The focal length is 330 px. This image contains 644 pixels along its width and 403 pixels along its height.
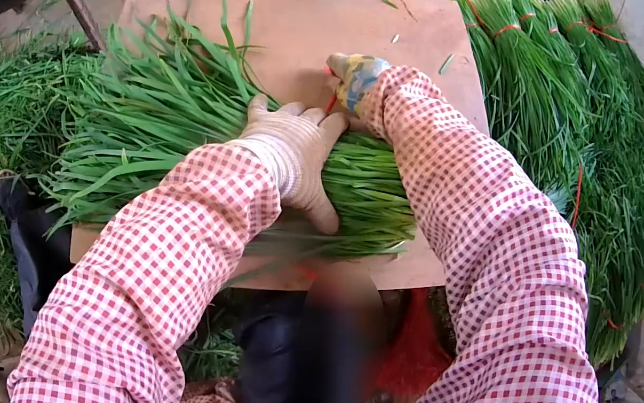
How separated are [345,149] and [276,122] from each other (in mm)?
77

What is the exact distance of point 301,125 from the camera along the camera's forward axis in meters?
0.321

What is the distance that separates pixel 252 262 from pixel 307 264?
2.55 inches

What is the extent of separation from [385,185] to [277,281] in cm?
17.6

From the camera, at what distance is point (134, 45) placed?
37.8cm

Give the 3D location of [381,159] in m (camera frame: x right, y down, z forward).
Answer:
(0.062, -0.042, 0.337)

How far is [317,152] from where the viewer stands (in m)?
0.315

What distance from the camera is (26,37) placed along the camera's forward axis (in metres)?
0.693

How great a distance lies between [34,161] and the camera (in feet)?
1.817

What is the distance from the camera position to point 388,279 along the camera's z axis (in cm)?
40.6

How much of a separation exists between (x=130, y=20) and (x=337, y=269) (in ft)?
1.561

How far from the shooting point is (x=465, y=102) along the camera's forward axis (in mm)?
461

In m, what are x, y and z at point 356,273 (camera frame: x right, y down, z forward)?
(0.045, 0.089, 0.402)

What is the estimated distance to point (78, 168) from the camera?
297 millimetres

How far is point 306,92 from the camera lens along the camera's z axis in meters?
0.416

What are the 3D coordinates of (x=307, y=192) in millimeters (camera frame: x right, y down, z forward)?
(-14, -9, 303)
